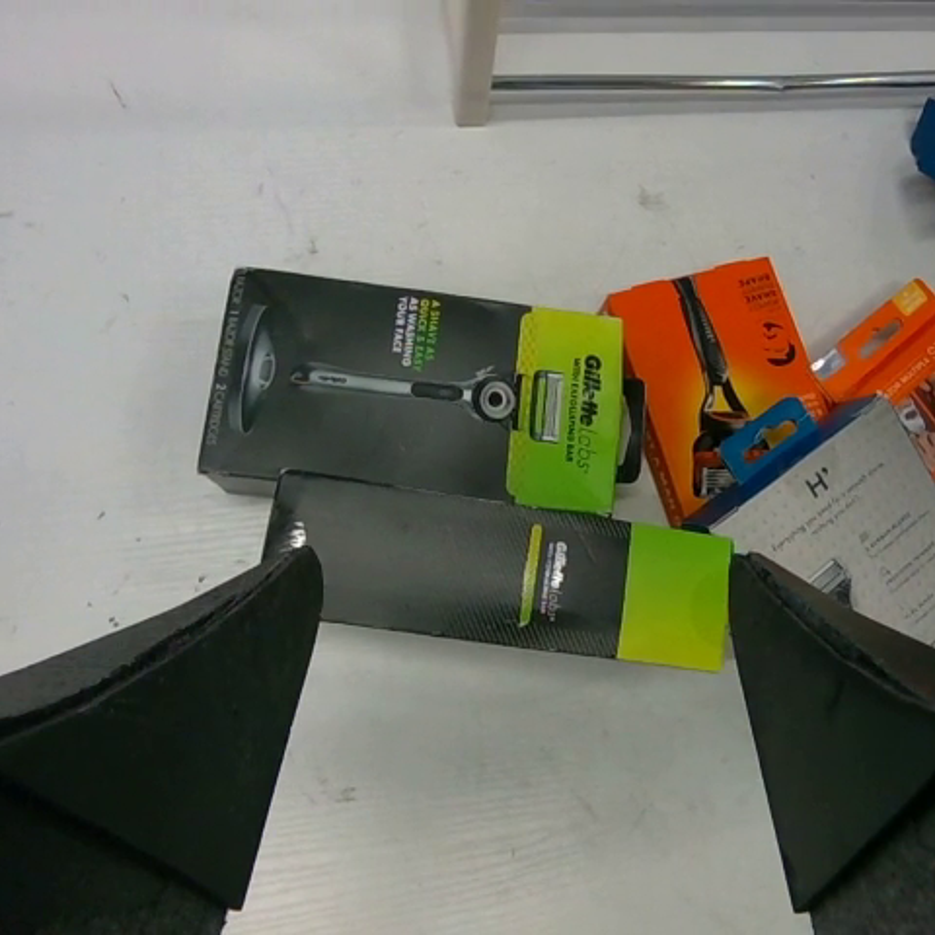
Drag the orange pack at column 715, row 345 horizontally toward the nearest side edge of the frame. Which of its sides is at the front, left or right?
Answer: right
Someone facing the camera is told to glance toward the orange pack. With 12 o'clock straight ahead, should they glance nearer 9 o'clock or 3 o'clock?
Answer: 9 o'clock
